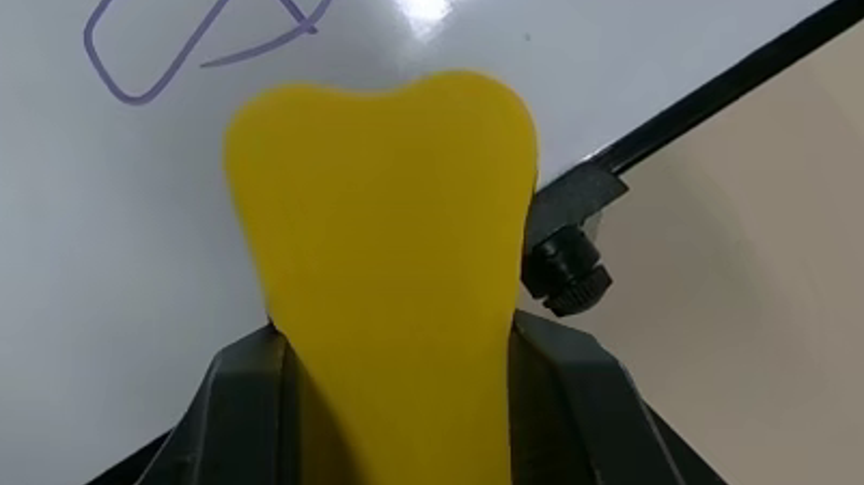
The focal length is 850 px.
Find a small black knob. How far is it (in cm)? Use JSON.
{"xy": [567, 274], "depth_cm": 14.8}
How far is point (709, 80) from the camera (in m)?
0.144
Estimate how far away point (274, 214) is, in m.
0.091
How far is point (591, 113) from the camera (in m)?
0.150
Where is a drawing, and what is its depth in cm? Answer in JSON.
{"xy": [304, 20], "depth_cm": 16.0}
